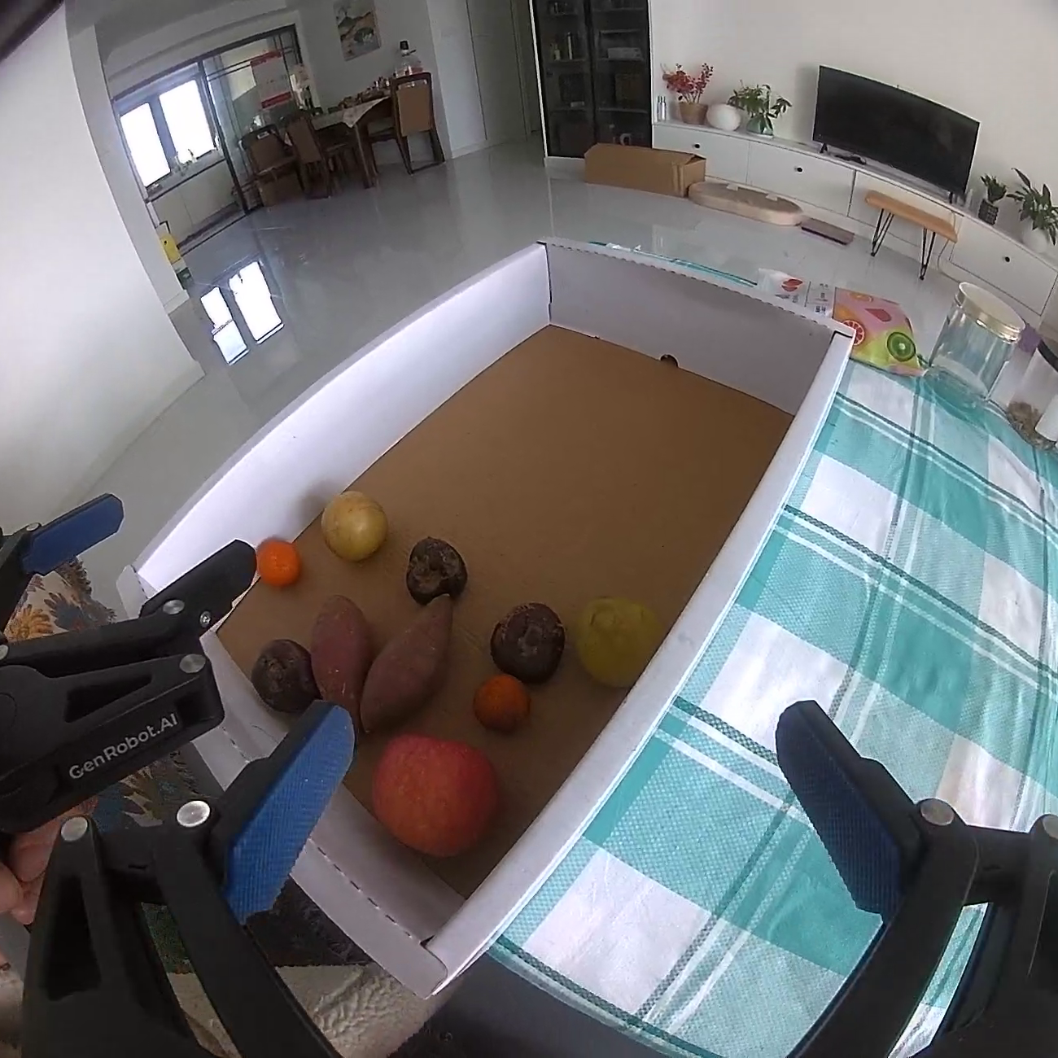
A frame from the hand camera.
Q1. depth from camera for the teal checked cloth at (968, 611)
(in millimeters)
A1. about 292 millimeters

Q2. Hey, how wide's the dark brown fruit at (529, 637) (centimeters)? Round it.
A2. about 4 centimeters

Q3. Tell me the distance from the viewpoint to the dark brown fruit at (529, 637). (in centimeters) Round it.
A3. about 28 centimeters

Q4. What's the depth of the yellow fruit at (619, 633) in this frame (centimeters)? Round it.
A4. about 26 centimeters

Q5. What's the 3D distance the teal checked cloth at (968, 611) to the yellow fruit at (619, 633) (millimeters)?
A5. about 286 millimeters

